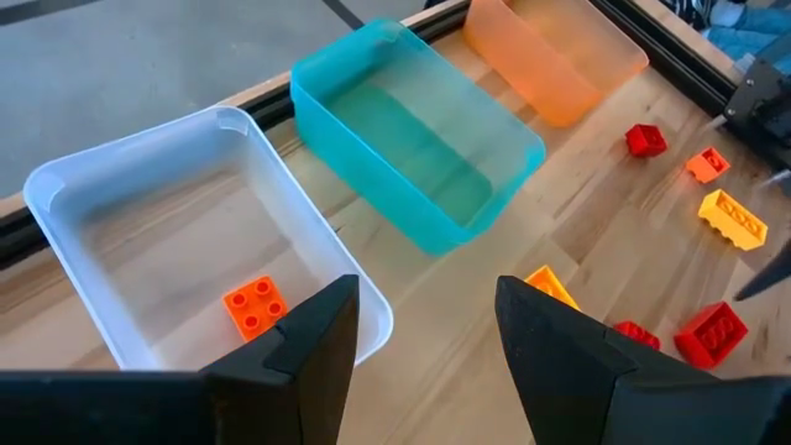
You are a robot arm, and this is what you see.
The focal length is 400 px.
Q: gripper cam: up or down to line up with the orange-red block at <256, 308>? Tell me briefly.
A: Down from the camera's view.
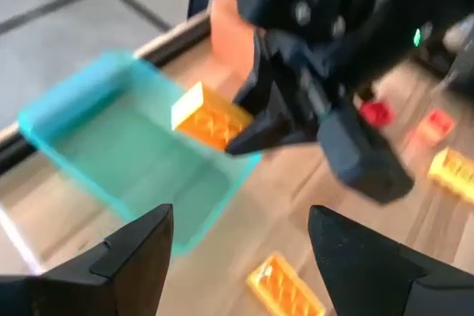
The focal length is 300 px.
Q: gripper cam: up or down to line up with the yellow-orange block at <292, 302>? Tell me briefly.
A: Down from the camera's view.
